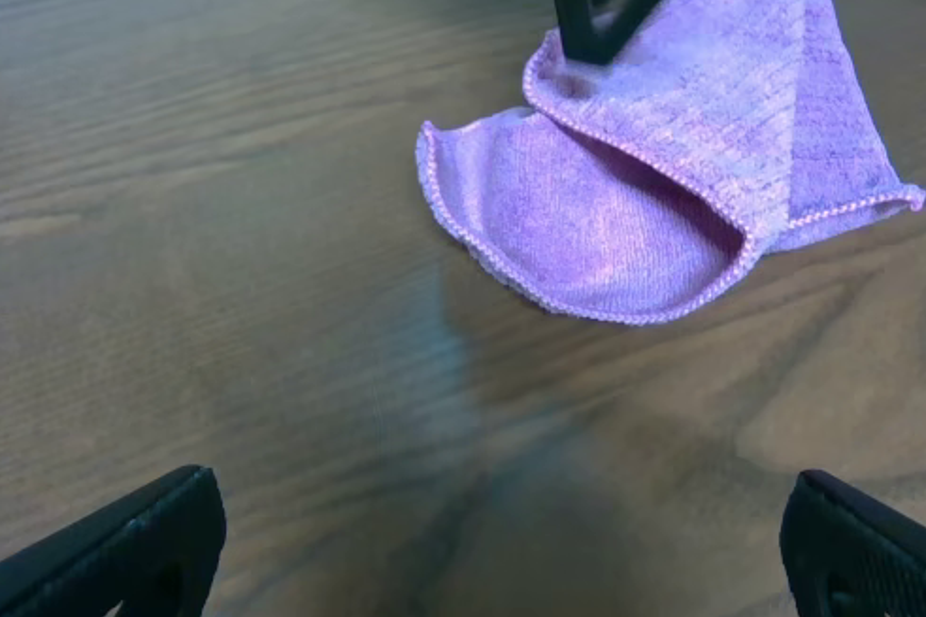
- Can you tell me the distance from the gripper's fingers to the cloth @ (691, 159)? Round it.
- 18 cm
